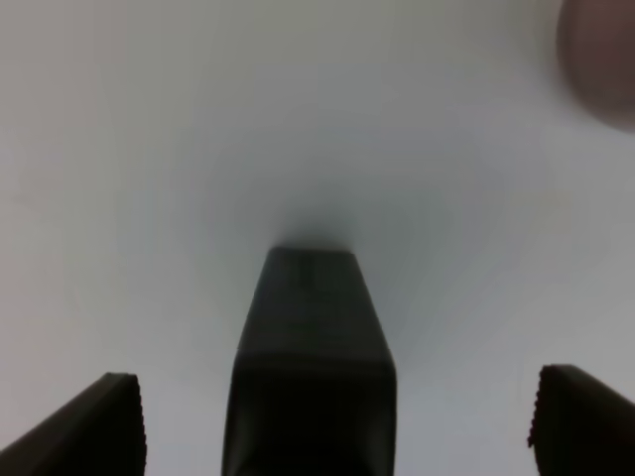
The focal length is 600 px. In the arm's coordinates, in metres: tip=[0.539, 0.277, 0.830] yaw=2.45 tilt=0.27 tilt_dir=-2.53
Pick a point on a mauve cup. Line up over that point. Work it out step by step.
Mauve cup: at (596, 29)
Going straight down, the gripper lands at: (339, 387)
Offset right in the image ≈ 0.070 m
Offset up in the image ≈ 0.079 m
Image right, in the arm's axes = (cos(yaw), sin(yaw)) = (cos(2.45), sin(2.45)) = (-0.770, 0.638)
Image up, in the arm's axes = (-sin(yaw), cos(yaw)) = (-0.638, -0.770)
Move = offset right * image right + offset up * image up = 0.070 * (-0.770, 0.638) + 0.079 * (-0.638, -0.770) = (-0.104, -0.016) m
New position = tip + move = (0.539, 0.277) + (-0.104, -0.016) = (0.435, 0.261) m
Distance to move = sqrt((-0.104)^2 + (-0.016)^2) = 0.105 m
Lined up already (within 0.02 m)? 0.105 >= 0.02, so no
